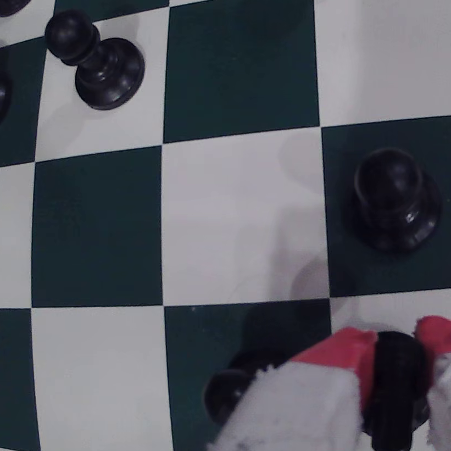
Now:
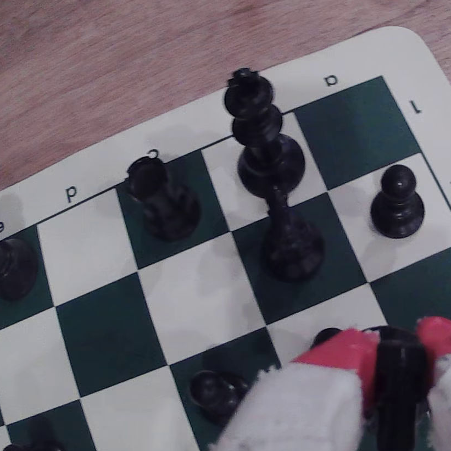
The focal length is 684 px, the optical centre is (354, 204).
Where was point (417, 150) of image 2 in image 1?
out of view
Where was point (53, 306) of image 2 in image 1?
out of view
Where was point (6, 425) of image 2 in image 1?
[316, 129]
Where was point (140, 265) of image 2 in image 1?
out of view
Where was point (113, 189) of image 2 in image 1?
out of view
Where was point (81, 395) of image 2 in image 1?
out of view
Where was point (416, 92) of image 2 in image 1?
out of view
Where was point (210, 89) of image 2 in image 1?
out of view
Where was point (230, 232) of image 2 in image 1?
out of view
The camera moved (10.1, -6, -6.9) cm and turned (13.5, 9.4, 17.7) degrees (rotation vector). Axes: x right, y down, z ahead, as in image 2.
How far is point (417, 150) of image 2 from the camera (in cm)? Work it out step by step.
Same point in image 1: out of view, so can't triangulate
Estimated depth ~ 25.0 cm
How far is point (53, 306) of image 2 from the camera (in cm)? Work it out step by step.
Same point in image 1: out of view, so can't triangulate
Estimated depth ~ 23.2 cm
